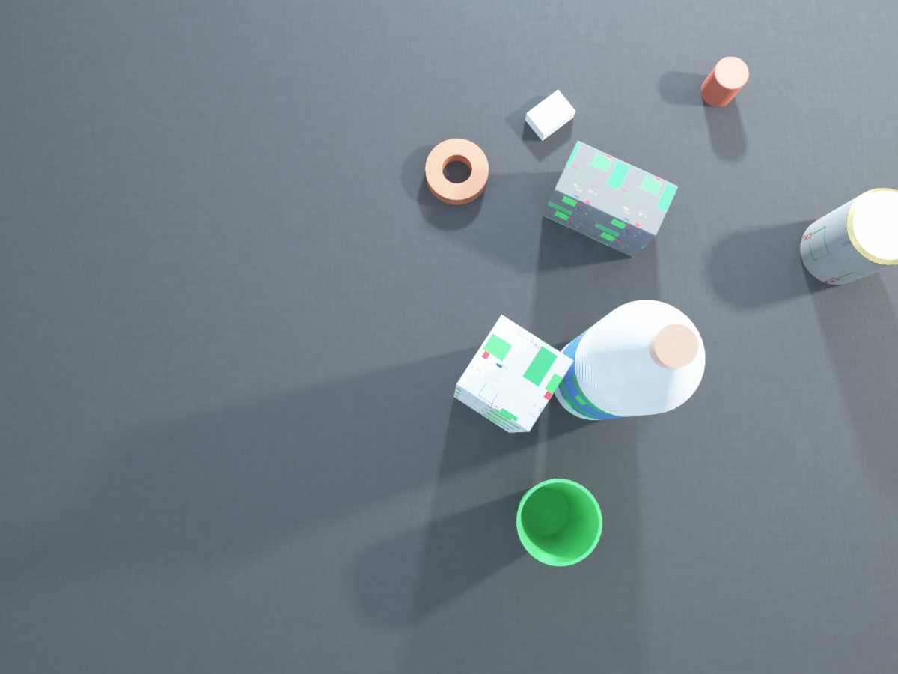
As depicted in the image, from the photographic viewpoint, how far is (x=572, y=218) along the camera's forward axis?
2.758ft

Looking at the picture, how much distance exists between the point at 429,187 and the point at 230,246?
22.2 cm

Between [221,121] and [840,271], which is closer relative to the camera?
[840,271]

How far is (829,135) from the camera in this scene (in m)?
0.890

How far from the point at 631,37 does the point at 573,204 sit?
0.240 metres

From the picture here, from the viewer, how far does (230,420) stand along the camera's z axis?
2.788ft

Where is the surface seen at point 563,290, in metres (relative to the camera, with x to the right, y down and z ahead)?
(0.122, -0.049, 0.868)

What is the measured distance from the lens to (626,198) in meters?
0.783

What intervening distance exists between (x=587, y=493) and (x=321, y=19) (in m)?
0.584

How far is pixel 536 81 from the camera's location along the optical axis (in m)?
0.896

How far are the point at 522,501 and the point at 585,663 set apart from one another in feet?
0.700

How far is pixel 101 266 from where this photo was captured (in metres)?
0.869

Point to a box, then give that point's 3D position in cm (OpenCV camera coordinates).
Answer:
[512, 377], at (5.0, 3.2, 64.9)

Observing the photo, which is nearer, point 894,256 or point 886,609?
point 894,256

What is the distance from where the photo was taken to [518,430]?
27.88 inches

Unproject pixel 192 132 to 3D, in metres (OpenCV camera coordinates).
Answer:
(-0.279, -0.222, 0.887)

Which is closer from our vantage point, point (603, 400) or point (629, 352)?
point (629, 352)

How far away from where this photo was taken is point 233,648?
0.822 m

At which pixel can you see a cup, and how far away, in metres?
[559, 522], 0.835 metres
